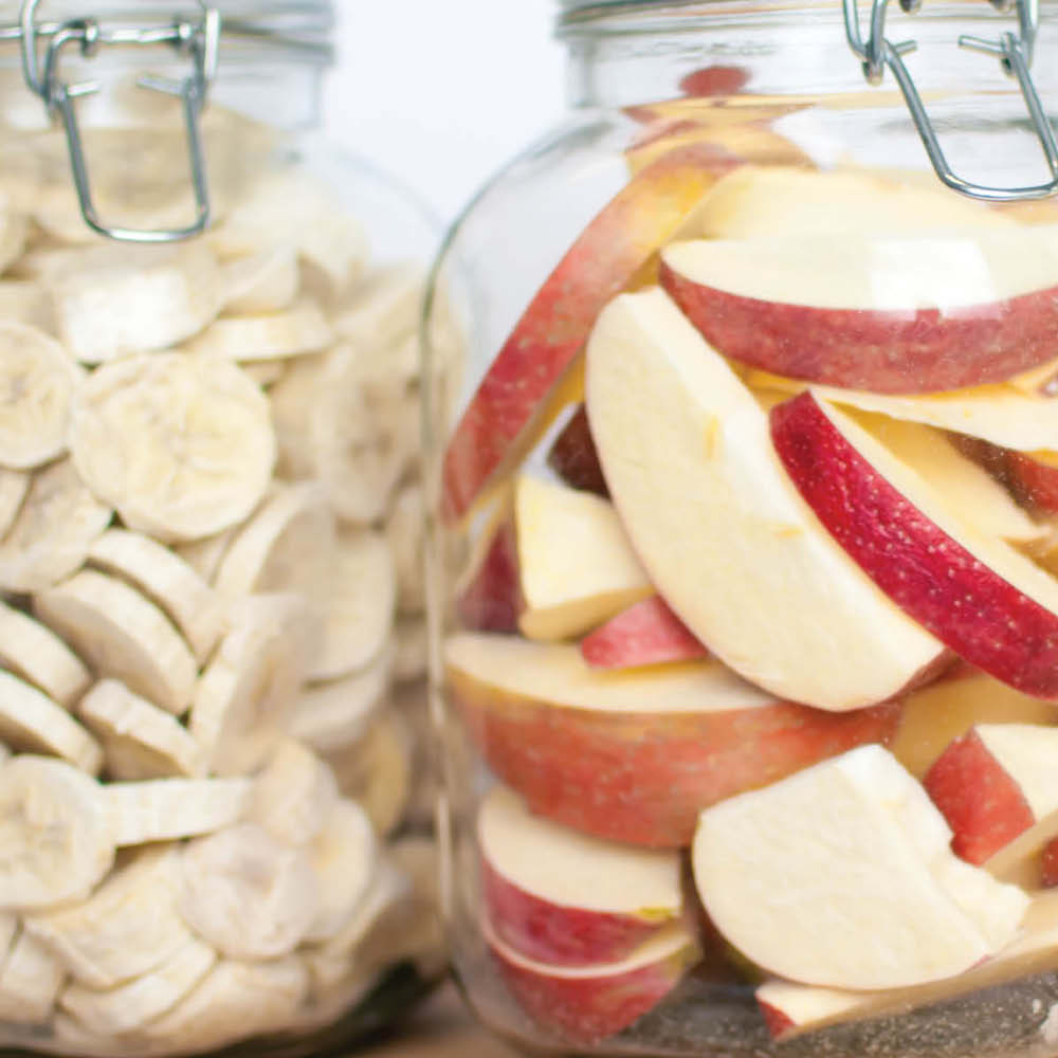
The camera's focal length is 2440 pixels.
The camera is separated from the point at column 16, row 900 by 388 mm.
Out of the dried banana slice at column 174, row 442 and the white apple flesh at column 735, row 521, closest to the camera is the white apple flesh.
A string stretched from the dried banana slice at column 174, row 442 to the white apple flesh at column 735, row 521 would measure 102 mm.
